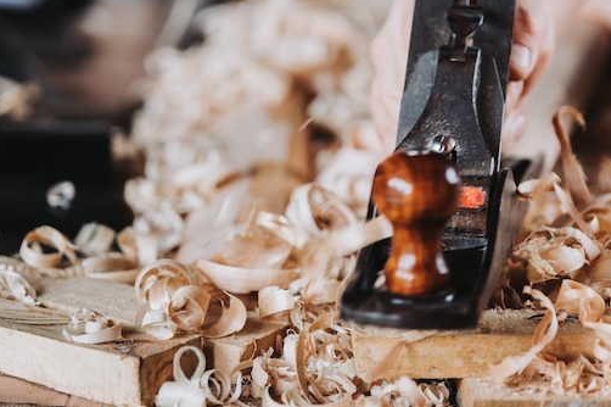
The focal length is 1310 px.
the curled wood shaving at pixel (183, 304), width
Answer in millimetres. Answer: around 33 millimetres
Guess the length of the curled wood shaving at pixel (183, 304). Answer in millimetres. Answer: around 53 millimetres
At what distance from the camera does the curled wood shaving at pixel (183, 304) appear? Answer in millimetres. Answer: around 591 millimetres
